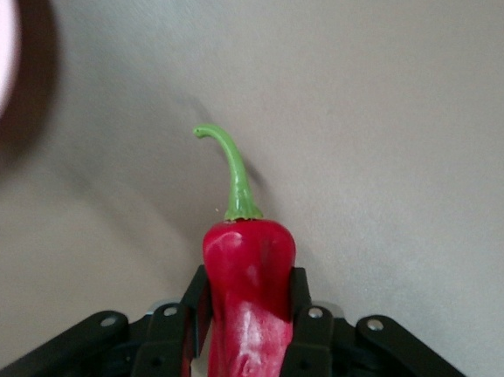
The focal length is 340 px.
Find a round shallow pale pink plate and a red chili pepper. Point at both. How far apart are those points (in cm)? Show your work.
Round shallow pale pink plate: at (4, 40), depth ≈ 16.8 cm
Red chili pepper: at (249, 250), depth ≈ 13.9 cm
Difference in the image plane ≈ 15.9 cm
Depth difference = 16.8 - 13.9 = 2.9 cm
Distance = sqrt(difference in the image plane^2 + depth difference^2) = sqrt(15.9^2 + 2.9^2) = 16.2 cm
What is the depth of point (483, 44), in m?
0.21
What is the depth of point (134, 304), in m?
0.21
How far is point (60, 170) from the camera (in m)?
0.20
